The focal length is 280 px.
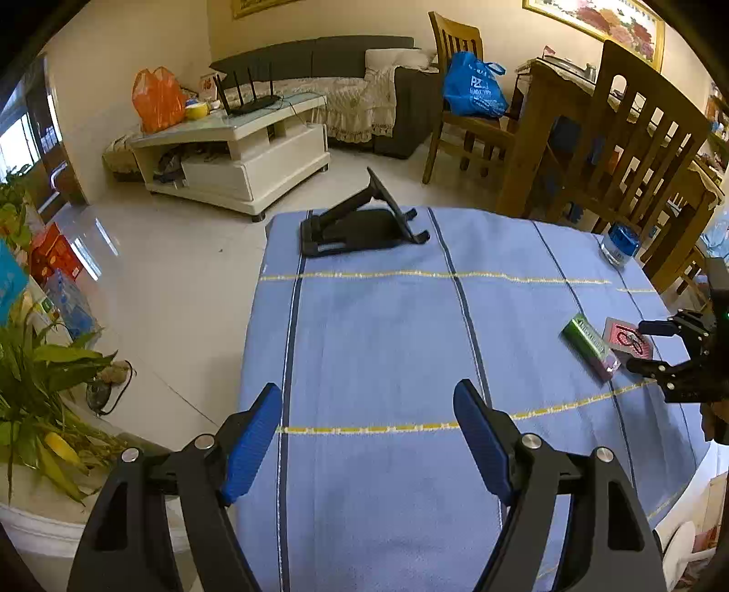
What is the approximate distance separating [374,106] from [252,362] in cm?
154.4

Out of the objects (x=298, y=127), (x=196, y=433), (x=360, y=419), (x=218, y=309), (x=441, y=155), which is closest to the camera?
(x=360, y=419)

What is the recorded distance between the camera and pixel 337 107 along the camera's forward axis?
1.273 m

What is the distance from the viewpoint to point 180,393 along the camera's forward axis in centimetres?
64.3

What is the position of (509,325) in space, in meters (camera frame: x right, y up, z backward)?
(0.142, -0.011, -0.251)

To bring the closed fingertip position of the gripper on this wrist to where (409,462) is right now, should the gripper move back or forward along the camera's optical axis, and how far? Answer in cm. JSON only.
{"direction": "forward", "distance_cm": 5.1}

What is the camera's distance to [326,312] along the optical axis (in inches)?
10.13

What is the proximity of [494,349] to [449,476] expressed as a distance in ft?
0.398

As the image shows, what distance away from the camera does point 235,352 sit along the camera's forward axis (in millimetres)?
727

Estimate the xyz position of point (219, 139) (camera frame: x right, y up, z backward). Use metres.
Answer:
(-0.545, 0.655, -0.786)

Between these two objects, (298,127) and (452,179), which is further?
(452,179)

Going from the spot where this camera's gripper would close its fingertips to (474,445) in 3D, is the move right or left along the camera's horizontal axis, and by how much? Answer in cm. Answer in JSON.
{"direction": "right", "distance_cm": 4.0}

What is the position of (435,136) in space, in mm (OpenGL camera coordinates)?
(324, 827, -1082)

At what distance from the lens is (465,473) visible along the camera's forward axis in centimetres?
17.5

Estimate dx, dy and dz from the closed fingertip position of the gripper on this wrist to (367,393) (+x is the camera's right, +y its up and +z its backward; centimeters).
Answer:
(0.2, -2.7, -8.3)

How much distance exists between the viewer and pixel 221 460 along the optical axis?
0.220 ft

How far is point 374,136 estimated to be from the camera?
136.9cm

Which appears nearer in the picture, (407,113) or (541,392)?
(541,392)

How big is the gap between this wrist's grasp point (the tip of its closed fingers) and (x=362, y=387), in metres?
0.089

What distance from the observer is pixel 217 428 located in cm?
59.8

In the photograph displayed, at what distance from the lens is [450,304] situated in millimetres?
265

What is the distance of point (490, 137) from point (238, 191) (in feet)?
3.460

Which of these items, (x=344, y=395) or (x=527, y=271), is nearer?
(x=344, y=395)

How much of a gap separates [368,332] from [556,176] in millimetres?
907

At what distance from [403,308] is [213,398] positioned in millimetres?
627

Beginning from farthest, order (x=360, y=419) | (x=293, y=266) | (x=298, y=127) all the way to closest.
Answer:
1. (x=298, y=127)
2. (x=293, y=266)
3. (x=360, y=419)

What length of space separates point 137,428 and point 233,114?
3.899 ft
